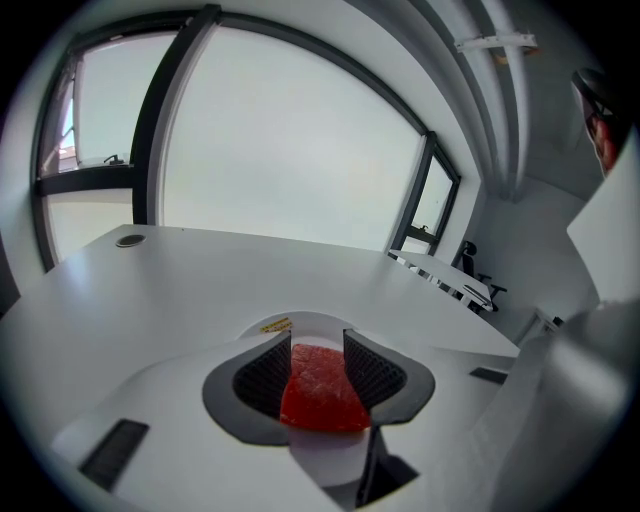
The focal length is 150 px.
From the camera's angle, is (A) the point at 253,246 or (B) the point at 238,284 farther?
(A) the point at 253,246

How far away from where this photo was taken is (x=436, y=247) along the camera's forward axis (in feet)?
5.341

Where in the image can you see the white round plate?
(300, 326)

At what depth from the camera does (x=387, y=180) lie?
3.175 ft

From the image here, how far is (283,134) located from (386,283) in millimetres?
752

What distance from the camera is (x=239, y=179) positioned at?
0.589 meters

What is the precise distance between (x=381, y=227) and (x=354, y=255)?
806 millimetres

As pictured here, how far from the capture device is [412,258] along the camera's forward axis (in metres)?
0.773

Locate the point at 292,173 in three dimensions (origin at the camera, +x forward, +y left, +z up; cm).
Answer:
(68.3, 13.5, 41.4)

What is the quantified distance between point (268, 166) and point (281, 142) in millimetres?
131

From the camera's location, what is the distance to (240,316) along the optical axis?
15.7 centimetres

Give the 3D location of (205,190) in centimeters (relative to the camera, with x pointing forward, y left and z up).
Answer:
(53.7, 50.0, 29.3)

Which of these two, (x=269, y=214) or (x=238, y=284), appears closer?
(x=238, y=284)

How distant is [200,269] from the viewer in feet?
0.656

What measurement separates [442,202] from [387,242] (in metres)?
0.938

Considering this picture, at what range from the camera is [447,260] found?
1.533m

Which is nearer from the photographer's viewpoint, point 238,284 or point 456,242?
point 238,284

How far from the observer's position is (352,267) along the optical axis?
1.247ft
